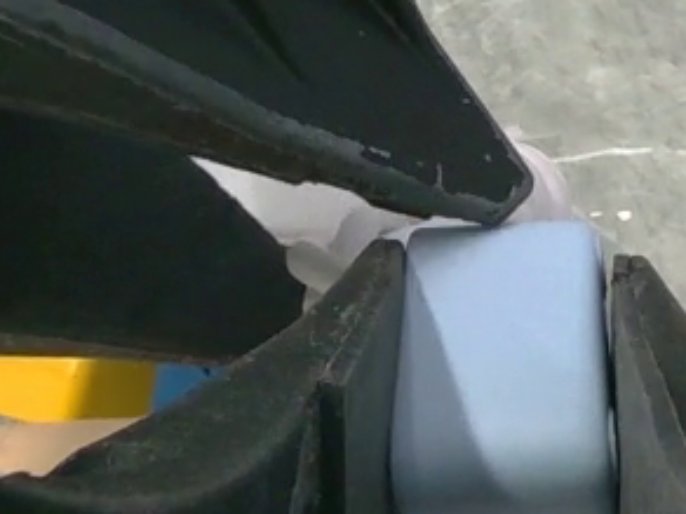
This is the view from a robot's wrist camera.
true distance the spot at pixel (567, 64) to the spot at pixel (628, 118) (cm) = 3.4
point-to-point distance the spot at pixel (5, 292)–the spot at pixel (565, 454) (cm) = 9.3
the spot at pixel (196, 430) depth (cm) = 8.9
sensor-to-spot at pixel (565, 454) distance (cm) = 12.1
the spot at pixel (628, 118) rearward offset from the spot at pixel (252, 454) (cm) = 26.1
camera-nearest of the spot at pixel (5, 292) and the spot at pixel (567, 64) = spot at pixel (5, 292)
